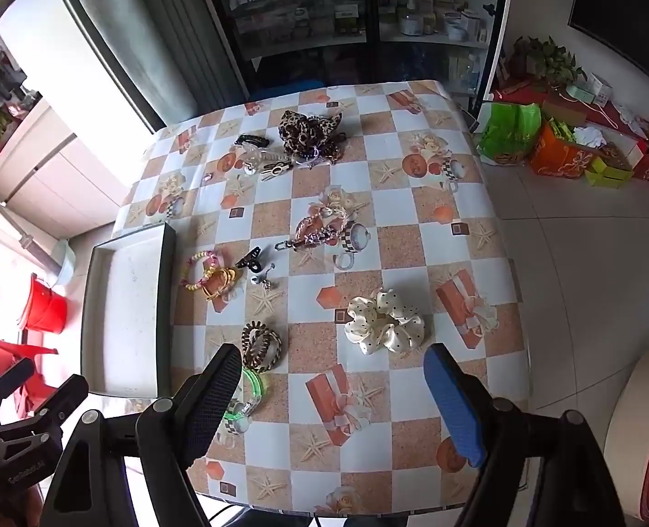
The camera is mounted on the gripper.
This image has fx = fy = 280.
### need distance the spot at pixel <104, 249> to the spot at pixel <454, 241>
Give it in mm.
651 millimeters.

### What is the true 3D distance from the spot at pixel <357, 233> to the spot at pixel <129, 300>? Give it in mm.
410 millimeters.

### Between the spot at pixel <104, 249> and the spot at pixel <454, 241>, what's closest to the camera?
The spot at pixel <454, 241>.

